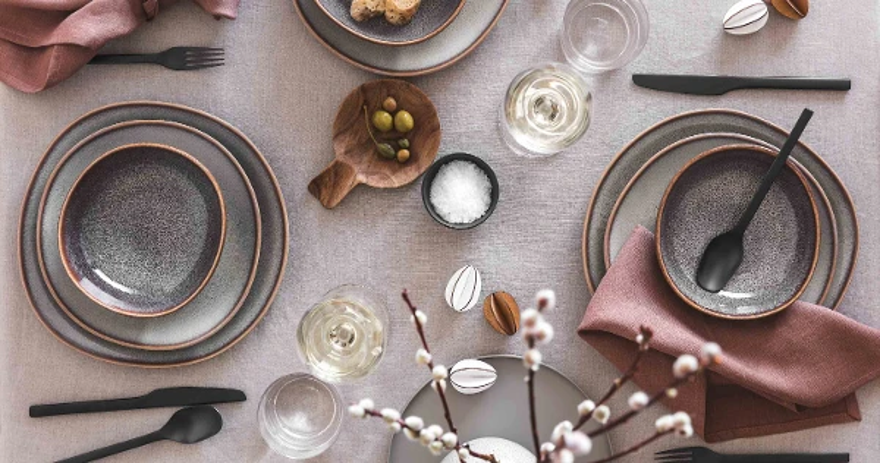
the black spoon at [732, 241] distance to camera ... 124 centimetres
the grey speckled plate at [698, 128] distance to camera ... 127 centimetres
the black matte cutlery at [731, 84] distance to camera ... 128 centimetres
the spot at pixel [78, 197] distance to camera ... 123 centimetres
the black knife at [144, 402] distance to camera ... 127 centimetres
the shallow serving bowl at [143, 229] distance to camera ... 126 centimetres
